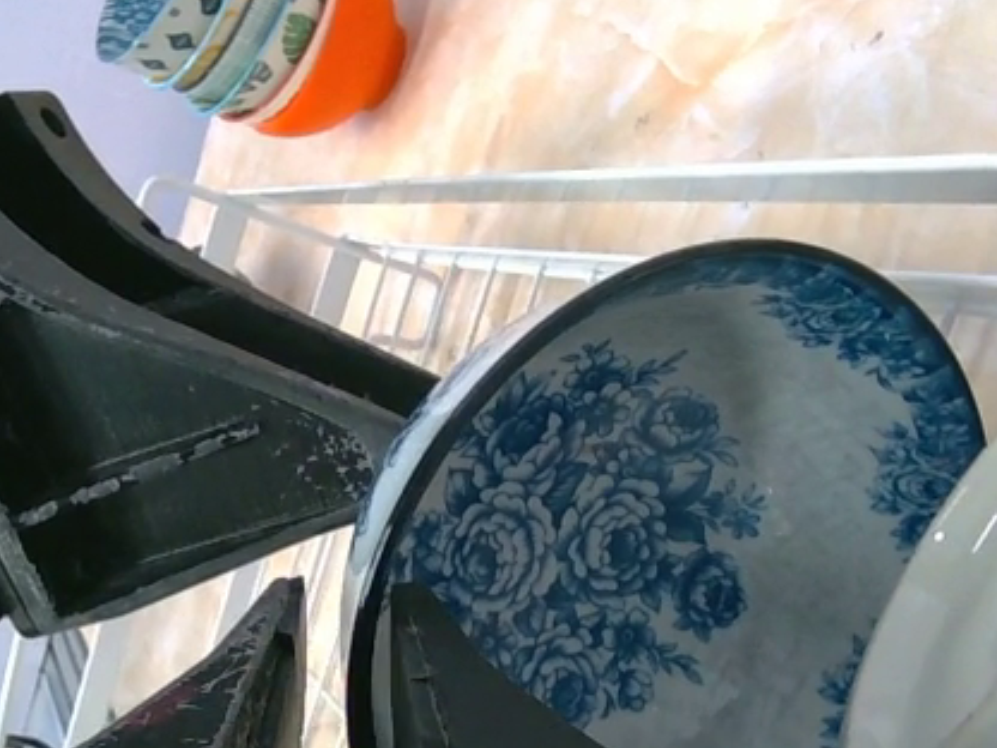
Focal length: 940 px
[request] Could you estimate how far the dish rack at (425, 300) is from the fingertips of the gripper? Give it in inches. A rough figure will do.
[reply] 12in.
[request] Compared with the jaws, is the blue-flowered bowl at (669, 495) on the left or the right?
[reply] Right.
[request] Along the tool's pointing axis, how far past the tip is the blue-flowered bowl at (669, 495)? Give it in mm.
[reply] 21mm.
